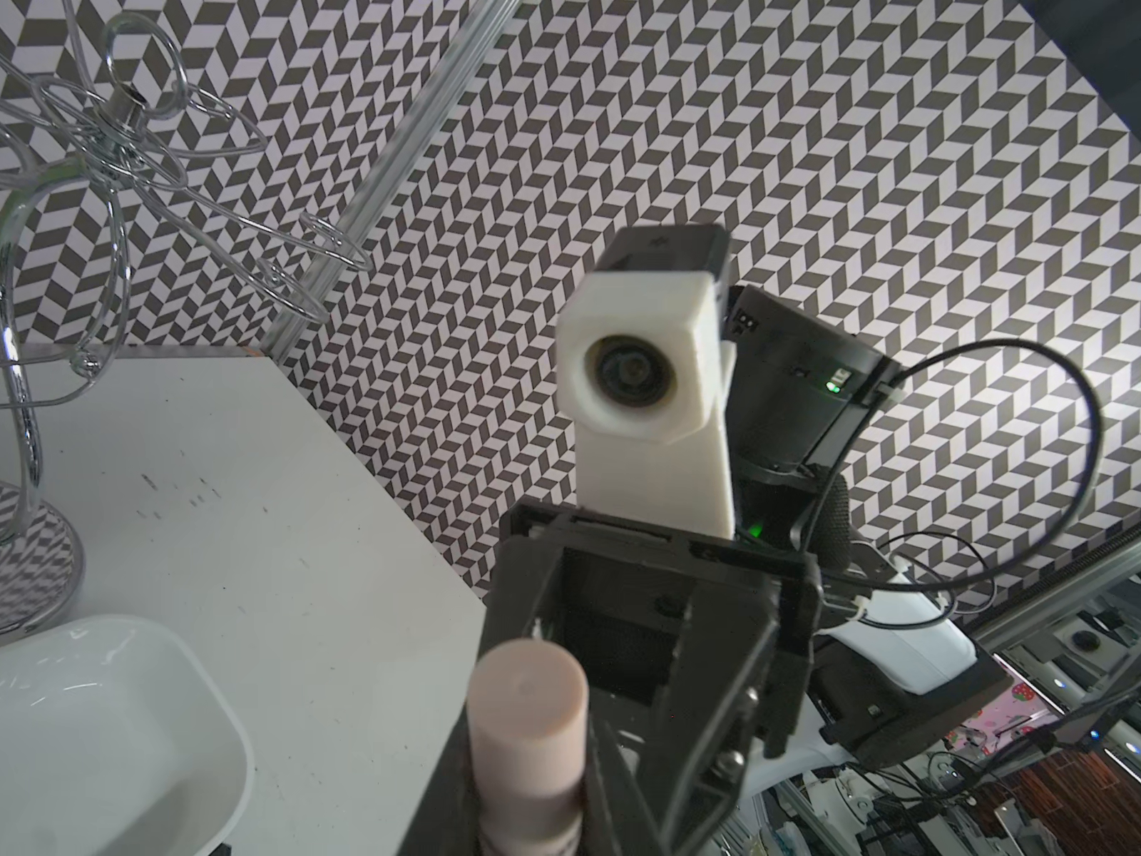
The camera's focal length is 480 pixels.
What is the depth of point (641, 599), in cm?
14.1
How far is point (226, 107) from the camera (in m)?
0.481
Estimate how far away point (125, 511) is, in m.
0.456
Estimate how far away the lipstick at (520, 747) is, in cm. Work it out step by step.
True size ≈ 1.8 cm
Edges: (469, 747), (585, 747)
Apparent size = 585 - 469 = 116 px
Distance = focal length * true size / apparent size = 480 * 1.8 / 116 = 7.4 cm
